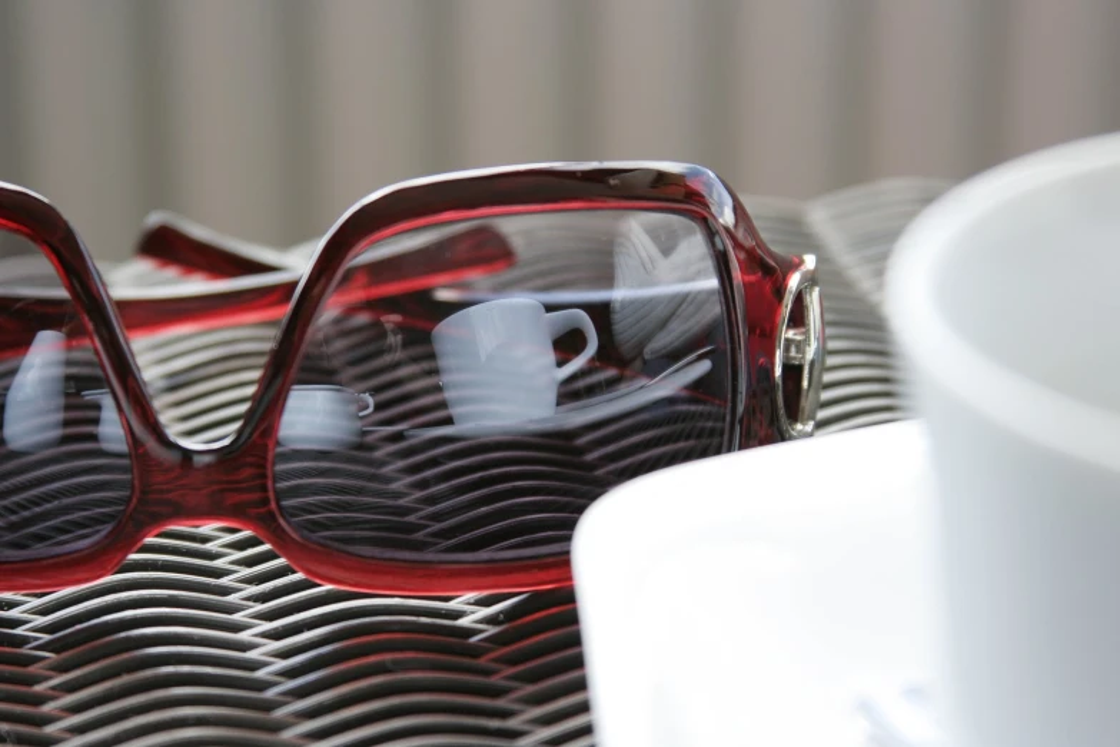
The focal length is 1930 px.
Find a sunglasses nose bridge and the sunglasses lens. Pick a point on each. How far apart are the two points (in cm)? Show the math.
Sunglasses nose bridge: at (210, 487), depth ≈ 25.0 cm
Sunglasses lens: at (502, 382), depth ≈ 24.7 cm
Gap in the image plane ≈ 4.0 cm
Depth gap = 25.0 - 24.7 = 0.3 cm
Total distance = sqrt(gap in the image plane^2 + depth gap^2) = sqrt(4.0^2 + 0.3^2) = 4.0 cm
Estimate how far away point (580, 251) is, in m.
0.263
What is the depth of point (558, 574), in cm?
22.8
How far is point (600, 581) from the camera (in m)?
0.160
